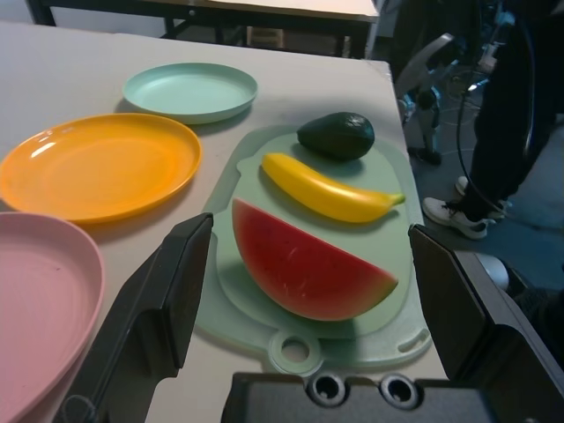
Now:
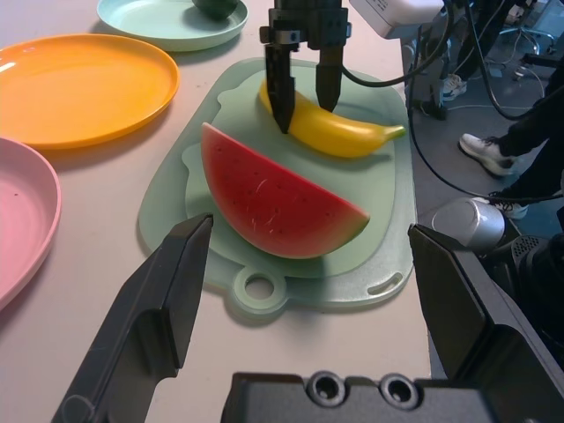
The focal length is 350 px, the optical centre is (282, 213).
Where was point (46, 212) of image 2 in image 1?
[88, 285]
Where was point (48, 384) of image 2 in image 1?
out of view
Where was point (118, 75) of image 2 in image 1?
[144, 149]
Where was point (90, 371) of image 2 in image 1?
on the gripper
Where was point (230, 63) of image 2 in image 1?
[244, 132]
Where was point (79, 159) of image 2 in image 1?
[114, 231]
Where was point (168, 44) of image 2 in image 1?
[186, 118]
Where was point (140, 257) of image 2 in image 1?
hidden
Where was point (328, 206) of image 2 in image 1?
[358, 271]
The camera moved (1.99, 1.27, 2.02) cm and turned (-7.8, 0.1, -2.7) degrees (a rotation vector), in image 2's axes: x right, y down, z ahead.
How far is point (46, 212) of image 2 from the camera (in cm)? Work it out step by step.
Same point in image 1: (88, 285)
Lens distortion: small
Without the rotation = (88, 285) rotated by (7.8, -0.1, 2.7) degrees = (88, 227)
Shift in x = 88 - 46 = 42 px
Pixels from centre = 88 - 282 = -194 px
Depth = (focal length × move right - pixels from centre × move ahead) / shift = (350 × 1.99 - (-194) × 2.02) / 42 = (696.5 - (-391.88)) / 42 = 1088.38 / 42 = 25.9 cm
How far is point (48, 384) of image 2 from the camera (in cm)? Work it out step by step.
Same point in image 1: out of view, so can't triangulate
Estimated depth ≈ 19.3 cm
